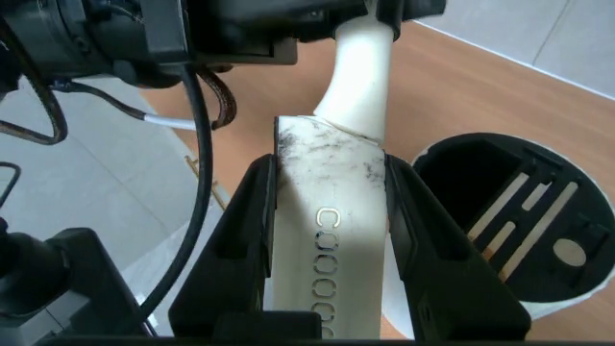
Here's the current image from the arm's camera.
Give me the range from the camera to the point at [170, 177]. (Unit: mm) Number only.
Answer:
1161
Estimate depth: the point at [103, 146]. (Unit: mm) Number only.
Answer:
935
From the camera, how far is the point at [85, 127]? (Unit: mm) Number only.
Answer:
873
From the camera, how far is the point at [444, 69]? (Unit: mm) Number only.
Answer:
595
How far is the point at [103, 146] to the point at [444, 69]? (Unit: mm) Number only.
Answer:
937
